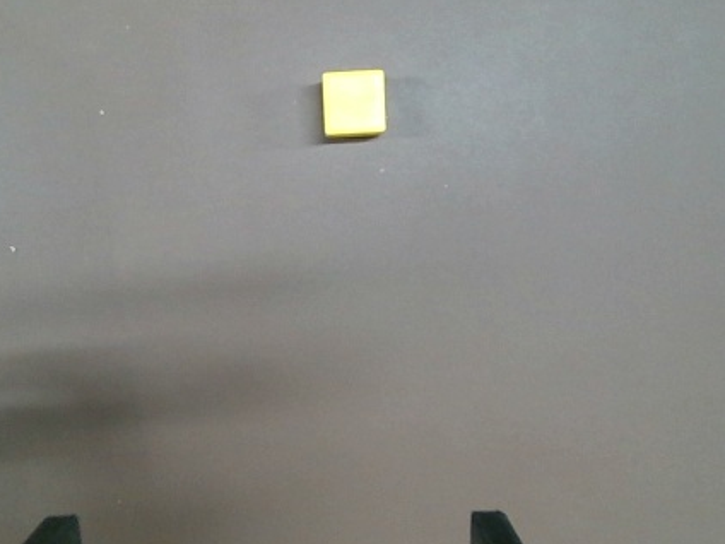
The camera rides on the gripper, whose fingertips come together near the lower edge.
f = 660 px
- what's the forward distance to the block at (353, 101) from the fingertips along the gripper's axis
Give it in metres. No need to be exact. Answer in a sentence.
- Along where the gripper points, the separation between its tips and the block at (353, 101) is 0.40 m.
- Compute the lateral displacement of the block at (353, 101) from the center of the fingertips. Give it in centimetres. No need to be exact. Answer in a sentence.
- I need to move sideways to line up with the block at (353, 101), and the move is 4 cm right.
